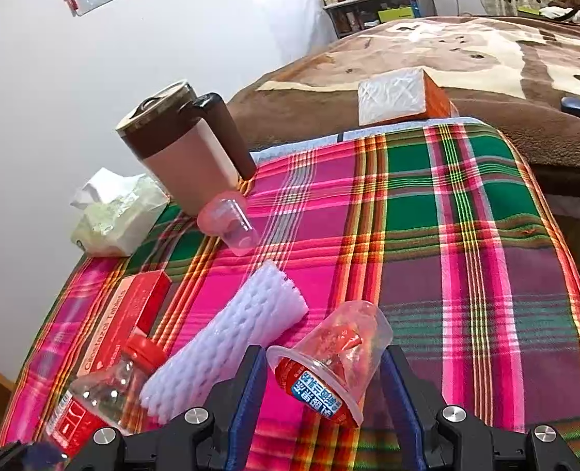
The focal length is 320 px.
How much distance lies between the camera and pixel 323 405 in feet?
0.348

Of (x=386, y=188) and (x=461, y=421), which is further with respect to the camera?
(x=386, y=188)

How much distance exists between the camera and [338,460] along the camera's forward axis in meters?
0.113

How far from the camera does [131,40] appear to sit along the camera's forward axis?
107.0cm

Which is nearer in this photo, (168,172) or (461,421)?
(461,421)

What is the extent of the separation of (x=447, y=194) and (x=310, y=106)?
17.70 inches

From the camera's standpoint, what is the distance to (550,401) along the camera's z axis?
8.8 cm

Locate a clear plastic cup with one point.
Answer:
[333,367]

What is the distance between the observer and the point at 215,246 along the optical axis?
277 millimetres

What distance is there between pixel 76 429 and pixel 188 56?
1.572 meters

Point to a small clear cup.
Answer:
(230, 222)

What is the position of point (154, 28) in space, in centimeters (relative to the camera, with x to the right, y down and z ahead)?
(-62.9, -96.1, 113.2)

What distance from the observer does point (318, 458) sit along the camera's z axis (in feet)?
0.384

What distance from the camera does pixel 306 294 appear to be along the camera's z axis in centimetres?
19.4

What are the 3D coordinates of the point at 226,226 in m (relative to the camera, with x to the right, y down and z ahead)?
(-0.049, -0.007, 0.244)

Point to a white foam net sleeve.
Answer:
(230,347)

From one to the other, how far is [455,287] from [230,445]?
0.453ft

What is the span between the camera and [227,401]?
0.081 meters

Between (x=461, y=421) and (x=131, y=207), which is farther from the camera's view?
(x=131, y=207)

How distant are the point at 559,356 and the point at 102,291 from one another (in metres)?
0.400
